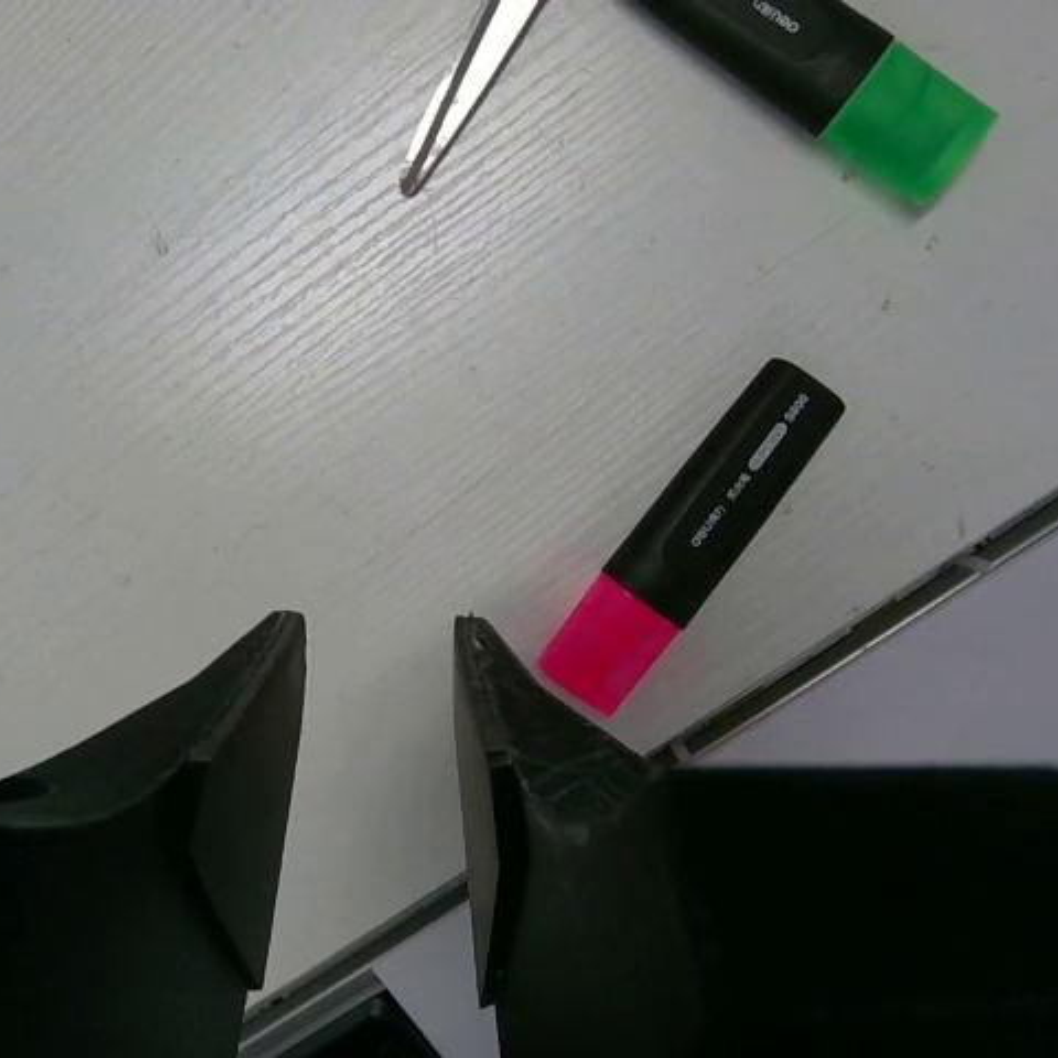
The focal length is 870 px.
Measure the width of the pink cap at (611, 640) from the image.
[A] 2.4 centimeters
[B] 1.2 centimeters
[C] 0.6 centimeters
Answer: A
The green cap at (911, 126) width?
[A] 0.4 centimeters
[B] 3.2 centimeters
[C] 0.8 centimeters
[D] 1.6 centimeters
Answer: B
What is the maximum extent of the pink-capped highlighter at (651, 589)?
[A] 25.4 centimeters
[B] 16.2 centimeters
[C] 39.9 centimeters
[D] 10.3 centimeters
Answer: D
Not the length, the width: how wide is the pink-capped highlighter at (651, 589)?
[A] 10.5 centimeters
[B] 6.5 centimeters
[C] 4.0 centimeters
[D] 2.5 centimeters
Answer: D
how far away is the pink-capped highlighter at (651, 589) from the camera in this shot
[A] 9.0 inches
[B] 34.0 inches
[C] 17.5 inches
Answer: A
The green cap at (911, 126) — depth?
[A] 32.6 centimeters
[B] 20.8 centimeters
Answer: B
